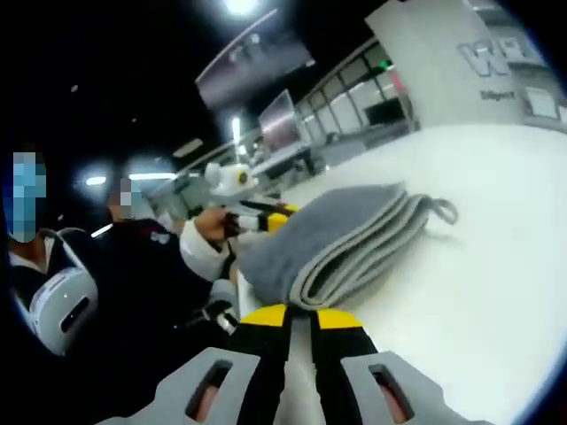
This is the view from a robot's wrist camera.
3D dist the surface at column 271, row 133 to the surface at column 221, row 241 ... 67.2 centimetres
the surface at column 271, row 133/the surface at column 229, row 185 farther from lens ... the surface at column 271, row 133
z offset the surface at column 295, row 143 from the surface at column 404, row 352 ... 63.4 centimetres
proximity winner the surface at column 221, row 241 vs the surface at column 264, row 342 ... the surface at column 264, row 342
point-to-point distance the surface at column 229, row 185–the surface at column 404, row 352 ... 32.6 centimetres
